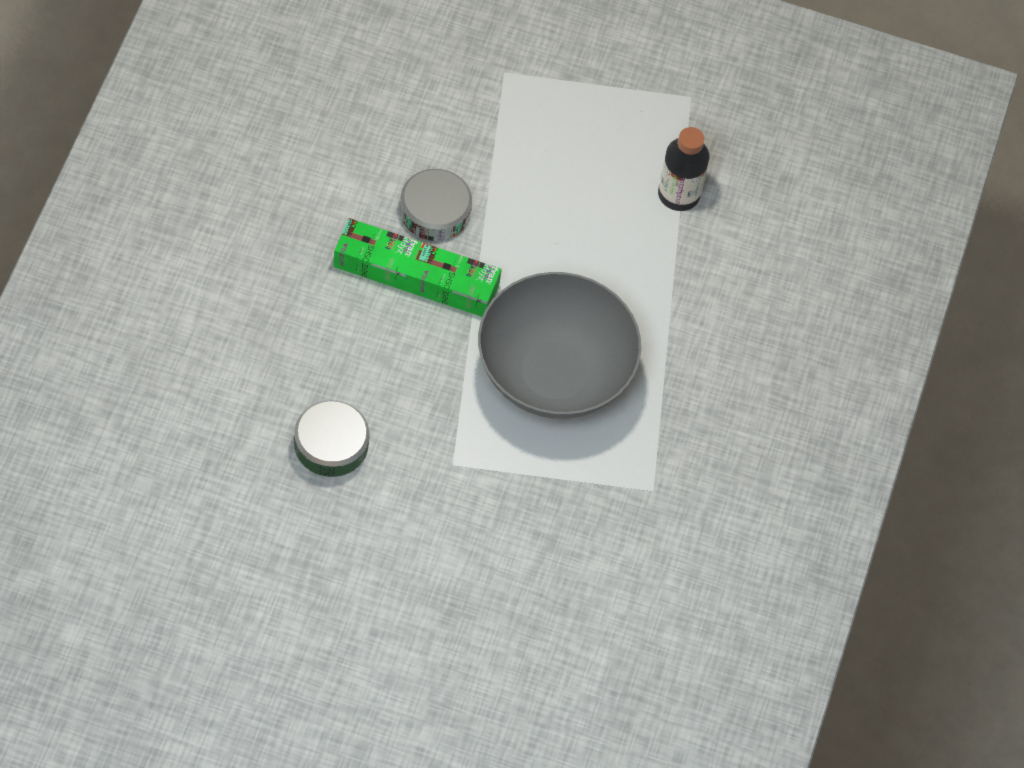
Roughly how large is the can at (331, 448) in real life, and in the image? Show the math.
Real size ~ 8.9 cm
Edge pixels: (331, 400), (331, 476)
Size in pixels = 476 - 400 = 76 px
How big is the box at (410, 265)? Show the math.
Real size ~ 19.5 cm
Edge pixels: (338, 241), (495, 294)
Size in pixels = sqrt((495 - 338)**2 + (294 - 241)**2) = 166 px
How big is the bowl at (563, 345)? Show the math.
Real size ~ 18.7 cm
Edge pixels: (478, 345), (640, 345)
Size in pixels = 640 - 478 = 162 px
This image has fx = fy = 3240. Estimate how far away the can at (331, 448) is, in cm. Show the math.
Distance from the camera = focal length * real size / size in pixels = 3240 * 8.9 / 76 = 379.4 cm
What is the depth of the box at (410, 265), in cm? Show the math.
Distance from the camera = focal length * real size / size in pixels = 3240 * 19.5 / 166 = 380.6 cm
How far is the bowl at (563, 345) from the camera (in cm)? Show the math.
Distance from the camera = focal length * real size / size in pixels = 3240 * 18.7 / 162 = 374.0 cm
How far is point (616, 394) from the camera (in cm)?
368.9
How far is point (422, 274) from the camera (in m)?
3.783
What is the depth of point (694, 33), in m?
4.029
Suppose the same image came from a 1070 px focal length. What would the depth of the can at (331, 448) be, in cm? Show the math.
Distance from the camera = focal length * real size / size in pixels = 1070 * 8.9 / 76 = 125.3 cm
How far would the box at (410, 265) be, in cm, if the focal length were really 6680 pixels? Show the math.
Distance from the camera = focal length * real size / size in pixels = 6680 * 19.5 / 166 = 784.7 cm
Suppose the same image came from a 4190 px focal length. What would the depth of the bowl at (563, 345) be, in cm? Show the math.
Distance from the camera = focal length * real size / size in pixels = 4190 * 18.7 / 162 = 483.7 cm
